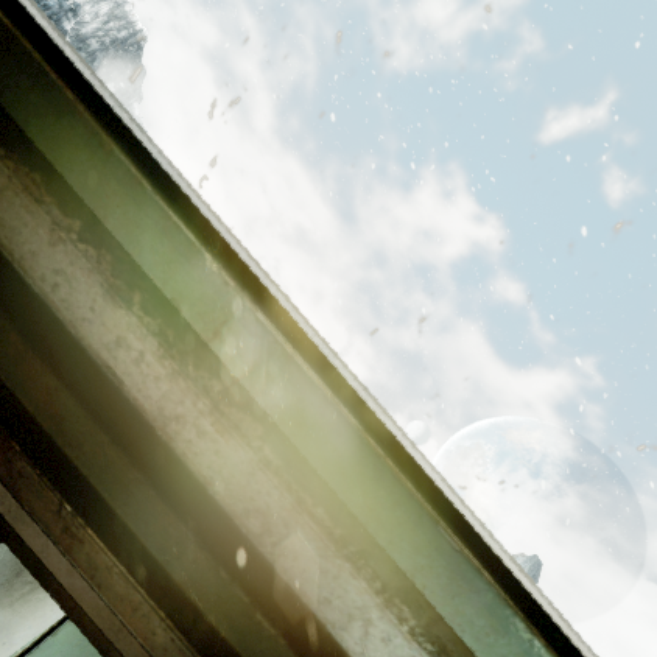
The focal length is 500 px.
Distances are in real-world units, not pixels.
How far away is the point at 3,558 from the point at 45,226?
830 mm

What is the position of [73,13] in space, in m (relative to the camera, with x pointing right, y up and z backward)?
(-17.86, 21.87, -35.39)

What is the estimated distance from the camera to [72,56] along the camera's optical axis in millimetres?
529

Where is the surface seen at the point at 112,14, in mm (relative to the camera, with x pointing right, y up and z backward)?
(-20040, 28784, -46970)

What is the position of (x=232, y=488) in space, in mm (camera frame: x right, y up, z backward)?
(-117, -195, -589)

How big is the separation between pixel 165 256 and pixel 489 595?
506 millimetres

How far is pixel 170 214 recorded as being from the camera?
0.53 m

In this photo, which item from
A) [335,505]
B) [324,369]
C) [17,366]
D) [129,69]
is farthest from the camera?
[129,69]

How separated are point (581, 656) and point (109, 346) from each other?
0.62m

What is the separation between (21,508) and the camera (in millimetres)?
709

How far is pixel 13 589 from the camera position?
104cm

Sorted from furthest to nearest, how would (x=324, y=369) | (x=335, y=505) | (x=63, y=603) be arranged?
(x=63, y=603) → (x=335, y=505) → (x=324, y=369)

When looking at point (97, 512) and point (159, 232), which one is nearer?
point (159, 232)

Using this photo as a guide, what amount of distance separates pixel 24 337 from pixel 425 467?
0.53 m

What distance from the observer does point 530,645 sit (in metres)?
0.52

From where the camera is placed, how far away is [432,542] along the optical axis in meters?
0.53

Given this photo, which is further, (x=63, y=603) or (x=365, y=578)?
(x=63, y=603)

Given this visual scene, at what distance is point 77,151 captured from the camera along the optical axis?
1.79 feet

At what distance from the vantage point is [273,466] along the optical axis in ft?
1.85

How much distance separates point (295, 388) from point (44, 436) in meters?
0.39

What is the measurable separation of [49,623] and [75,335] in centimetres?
93

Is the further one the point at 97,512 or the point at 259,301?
the point at 97,512

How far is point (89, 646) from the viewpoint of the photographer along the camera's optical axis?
1.41 metres
